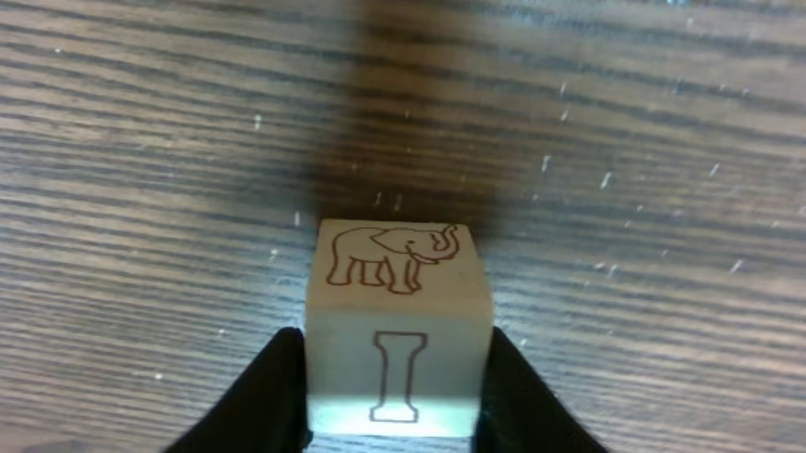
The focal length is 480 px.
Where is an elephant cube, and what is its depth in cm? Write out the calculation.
Location: (400, 309)
Endpoints: (305, 325), (491, 332)
Apparent size = sqrt((491 - 305)^2 + (332 - 325)^2) = 186 px
True size: about 3.0 cm
Distance = focal length * true size / apparent size = 480 * 3.0 / 186 = 7.7 cm
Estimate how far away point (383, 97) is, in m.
0.096
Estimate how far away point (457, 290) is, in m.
0.079
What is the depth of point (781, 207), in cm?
9.8
